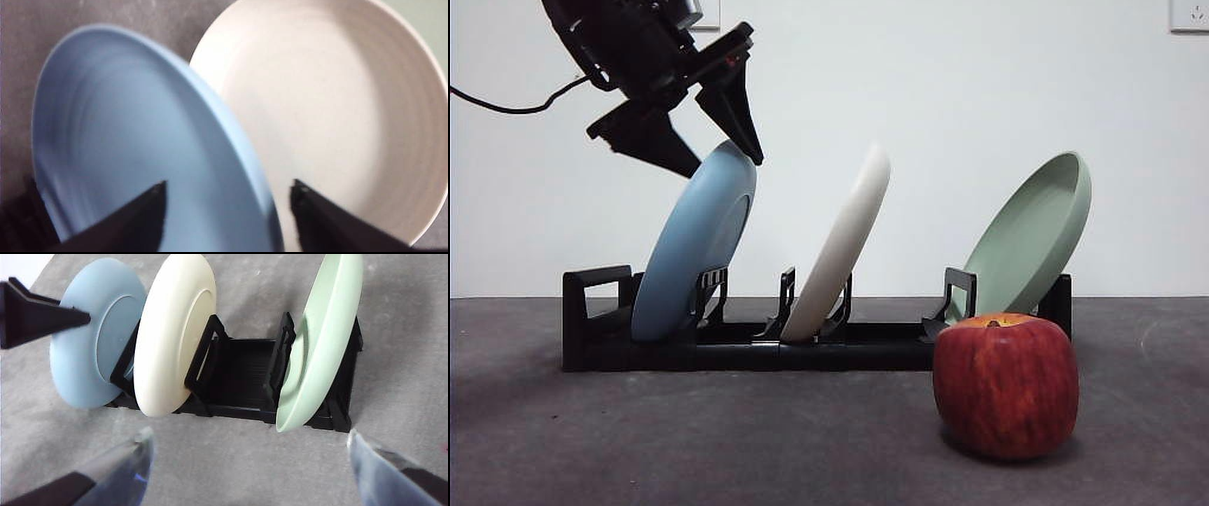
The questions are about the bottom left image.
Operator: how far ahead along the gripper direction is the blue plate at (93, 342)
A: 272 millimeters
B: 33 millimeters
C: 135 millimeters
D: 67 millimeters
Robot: A
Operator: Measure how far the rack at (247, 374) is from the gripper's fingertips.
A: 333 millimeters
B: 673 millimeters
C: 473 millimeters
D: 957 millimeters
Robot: A
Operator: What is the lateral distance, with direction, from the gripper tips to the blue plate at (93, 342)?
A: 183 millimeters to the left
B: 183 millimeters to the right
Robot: A
